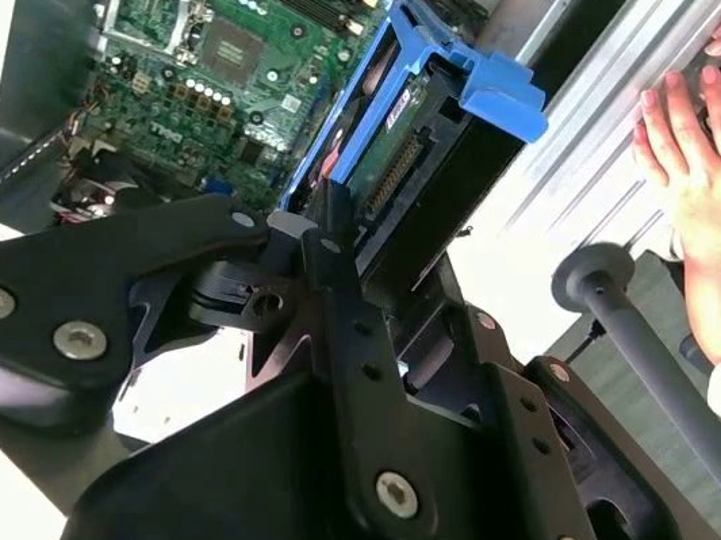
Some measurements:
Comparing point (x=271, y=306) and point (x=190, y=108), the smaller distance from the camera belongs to point (x=271, y=306).
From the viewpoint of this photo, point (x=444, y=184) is 12.9 cm away.
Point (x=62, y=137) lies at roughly 40.5 cm from the camera.
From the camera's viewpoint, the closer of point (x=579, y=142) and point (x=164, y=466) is point (x=164, y=466).
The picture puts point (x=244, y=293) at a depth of 10.5 cm.
